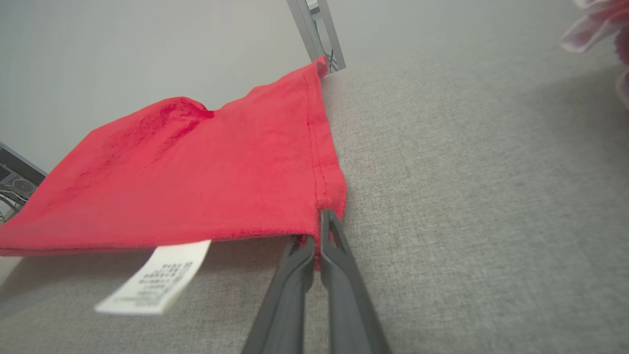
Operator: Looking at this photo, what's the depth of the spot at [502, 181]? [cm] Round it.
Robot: 11 cm
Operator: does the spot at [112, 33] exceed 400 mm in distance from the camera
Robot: Yes
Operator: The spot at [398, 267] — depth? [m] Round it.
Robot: 0.10 m
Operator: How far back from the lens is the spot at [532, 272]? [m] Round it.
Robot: 0.08 m
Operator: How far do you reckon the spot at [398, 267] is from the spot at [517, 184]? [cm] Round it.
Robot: 6 cm
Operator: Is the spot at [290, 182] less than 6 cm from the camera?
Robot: No
